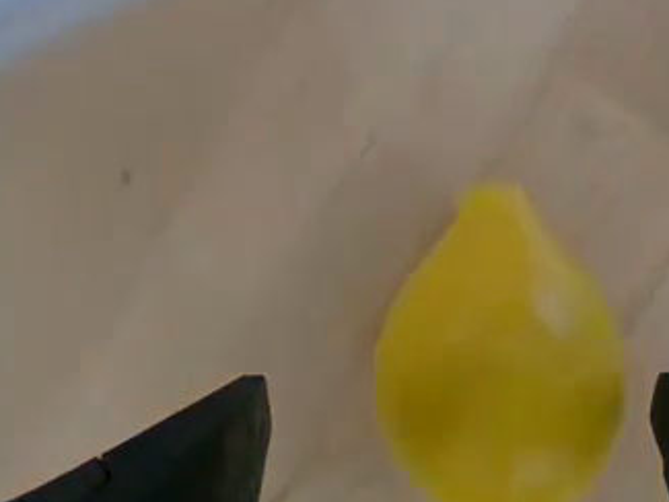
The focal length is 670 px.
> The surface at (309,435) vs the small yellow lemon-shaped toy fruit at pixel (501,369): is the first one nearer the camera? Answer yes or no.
No.
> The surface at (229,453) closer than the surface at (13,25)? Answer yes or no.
Yes.
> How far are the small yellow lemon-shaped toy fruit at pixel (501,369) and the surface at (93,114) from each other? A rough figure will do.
Approx. 10 centimetres.
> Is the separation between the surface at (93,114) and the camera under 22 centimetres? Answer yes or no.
Yes.
